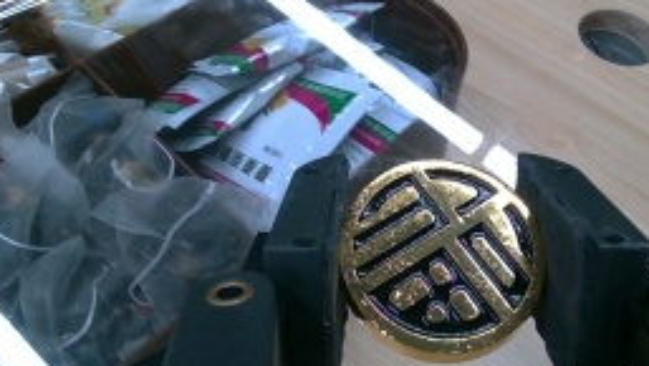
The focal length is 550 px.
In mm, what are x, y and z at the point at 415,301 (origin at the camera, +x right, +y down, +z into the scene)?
(14, 18, 84)

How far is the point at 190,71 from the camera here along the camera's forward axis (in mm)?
266

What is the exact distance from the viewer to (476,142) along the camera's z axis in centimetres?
27.8

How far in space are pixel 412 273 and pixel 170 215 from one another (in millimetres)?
131

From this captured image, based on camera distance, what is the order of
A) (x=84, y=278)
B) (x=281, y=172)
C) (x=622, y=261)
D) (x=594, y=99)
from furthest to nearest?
1. (x=594, y=99)
2. (x=281, y=172)
3. (x=84, y=278)
4. (x=622, y=261)

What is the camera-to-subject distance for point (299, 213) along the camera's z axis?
0.270 ft

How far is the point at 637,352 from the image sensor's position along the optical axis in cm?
7.0

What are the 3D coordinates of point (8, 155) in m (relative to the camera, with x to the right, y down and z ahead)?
(-0.114, -0.011, 0.213)

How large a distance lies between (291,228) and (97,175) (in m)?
0.153

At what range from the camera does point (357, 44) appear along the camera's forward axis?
10.10 inches

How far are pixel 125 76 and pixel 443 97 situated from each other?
0.144 meters

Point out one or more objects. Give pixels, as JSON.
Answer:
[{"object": "lid", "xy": [228, 46]}]

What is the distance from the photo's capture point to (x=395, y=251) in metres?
0.088

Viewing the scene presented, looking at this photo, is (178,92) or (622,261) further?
(178,92)

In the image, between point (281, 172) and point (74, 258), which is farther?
point (281, 172)

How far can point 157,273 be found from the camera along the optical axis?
0.630 ft

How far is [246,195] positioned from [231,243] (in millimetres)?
23

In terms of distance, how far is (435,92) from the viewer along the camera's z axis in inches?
9.35
